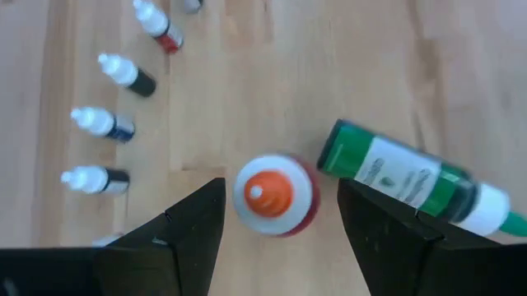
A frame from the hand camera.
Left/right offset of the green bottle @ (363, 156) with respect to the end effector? Maybe 4.4 centimetres to the right.
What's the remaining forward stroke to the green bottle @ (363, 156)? It's 3.8 centimetres.
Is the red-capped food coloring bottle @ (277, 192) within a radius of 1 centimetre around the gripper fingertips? no
